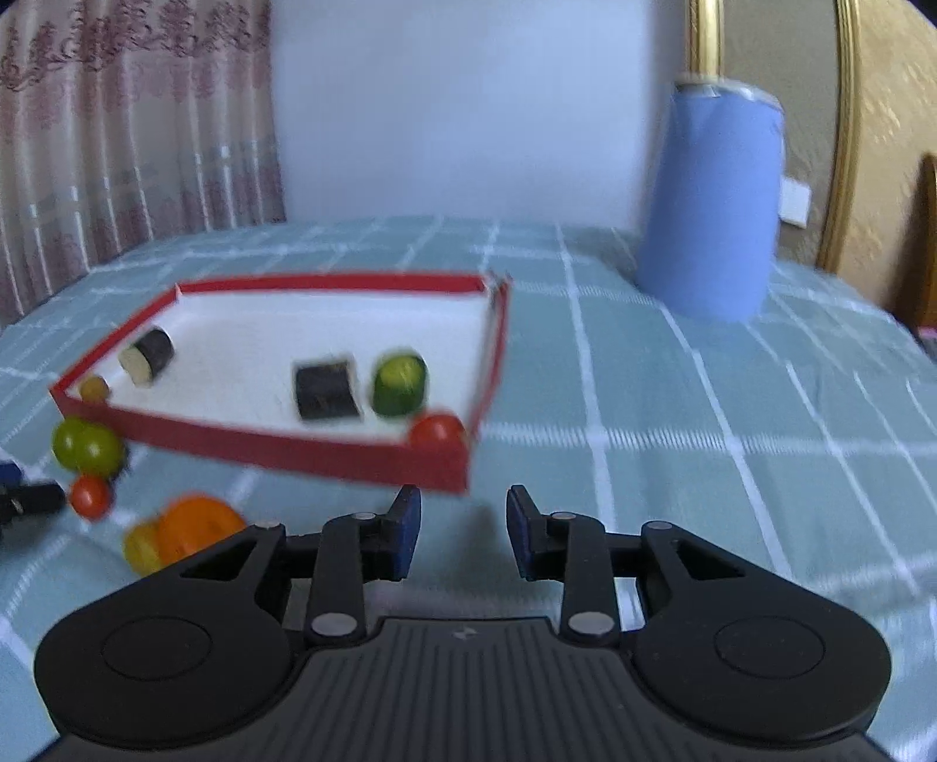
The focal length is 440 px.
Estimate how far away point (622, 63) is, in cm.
73.5
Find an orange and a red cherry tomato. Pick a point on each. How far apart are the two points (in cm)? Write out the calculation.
Orange: pixel (193, 522), depth ≈ 13.9 cm
Red cherry tomato: pixel (434, 427), depth ≈ 20.7 cm
Difference across the image ≈ 9.5 cm
Depth difference = 20.7 - 13.9 = 6.8 cm
Total distance = √(difference across the image² + depth difference²) = √(9.5² + 6.8²) = 11.7 cm
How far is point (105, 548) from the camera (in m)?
0.158
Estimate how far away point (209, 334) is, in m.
0.331
